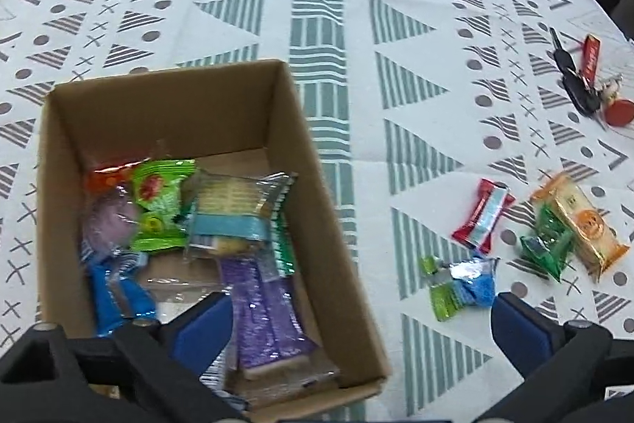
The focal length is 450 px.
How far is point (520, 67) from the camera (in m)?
0.479
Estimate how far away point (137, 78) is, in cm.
23.8
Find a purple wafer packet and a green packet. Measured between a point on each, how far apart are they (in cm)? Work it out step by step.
Purple wafer packet: pixel (271, 334), depth ≈ 25.3 cm
Green packet: pixel (156, 180), depth ≈ 27.2 cm
Gap across the image ≈ 12.1 cm
Depth gap = 27.2 - 25.3 = 1.9 cm
Straight-line distance = √(gap across the image² + depth gap²) = √(12.1² + 1.9²) = 12.2 cm
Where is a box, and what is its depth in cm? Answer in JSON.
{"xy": [237, 117], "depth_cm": 30.2}
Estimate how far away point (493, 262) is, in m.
0.329
